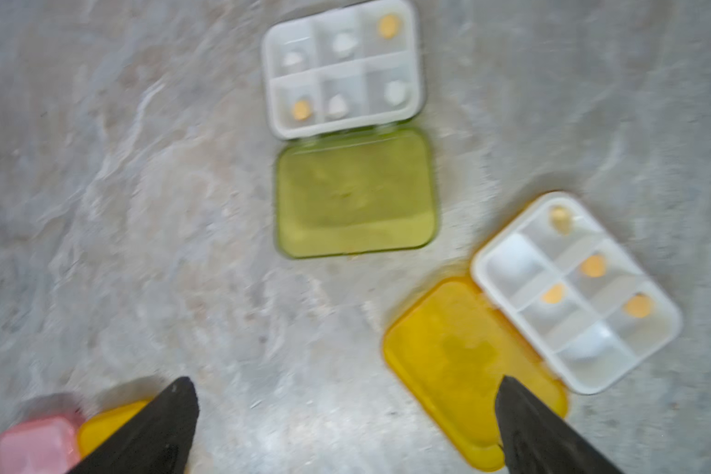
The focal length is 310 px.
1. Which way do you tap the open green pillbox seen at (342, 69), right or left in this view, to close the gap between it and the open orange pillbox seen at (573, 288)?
Right.
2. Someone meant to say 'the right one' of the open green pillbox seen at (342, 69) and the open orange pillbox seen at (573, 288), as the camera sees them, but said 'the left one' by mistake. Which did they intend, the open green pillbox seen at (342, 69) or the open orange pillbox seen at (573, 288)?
The open orange pillbox.
